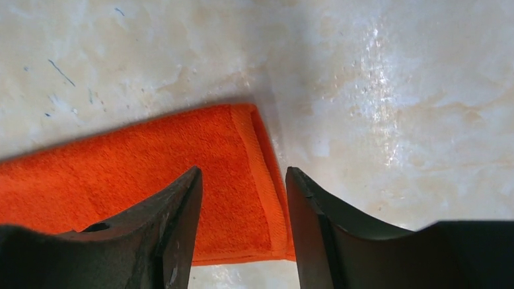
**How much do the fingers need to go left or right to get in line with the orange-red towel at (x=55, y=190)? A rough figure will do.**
left: 160 mm

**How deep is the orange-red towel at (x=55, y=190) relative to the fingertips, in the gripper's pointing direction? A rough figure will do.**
35 mm

